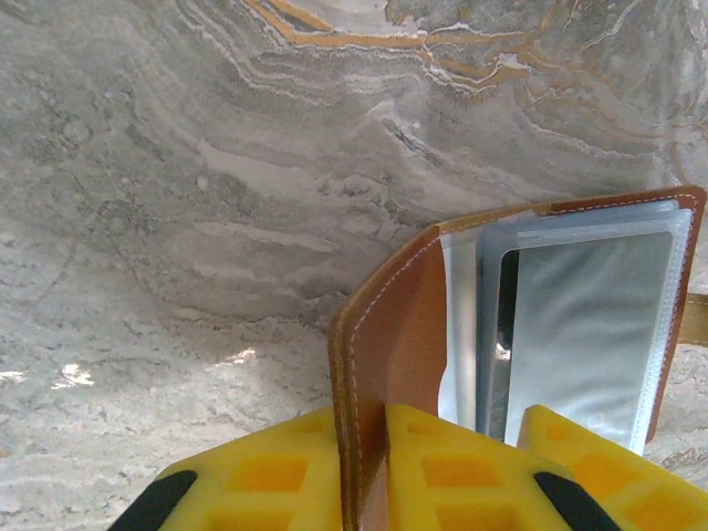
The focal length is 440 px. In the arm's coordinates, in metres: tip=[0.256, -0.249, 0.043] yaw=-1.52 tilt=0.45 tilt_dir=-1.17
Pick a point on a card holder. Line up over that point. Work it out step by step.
Card holder: at (402, 329)
Going straight down, the gripper lands at: (320, 365)
Error right in the picture ≈ 0.014 m
Error up in the picture ≈ 0.016 m
Picture right, in the arm's axes = (cos(yaw), sin(yaw)) = (cos(-1.52), sin(-1.52)) = (0.051, -0.999)
Picture up, in the arm's axes = (-sin(yaw), cos(yaw)) = (0.999, 0.051)
Move = error right * picture right + error up * picture up = 0.014 * (0.051, -0.999) + 0.016 * (0.999, 0.051) = (0.017, -0.013) m
Goal = tip + move = (0.256, -0.249) + (0.017, -0.013) = (0.273, -0.262) m
Length of the move = sqrt(0.017^2 + (-0.013)^2) = 0.021 m
Already lined up (within 0.02 m)? 0.021 >= 0.02, so no
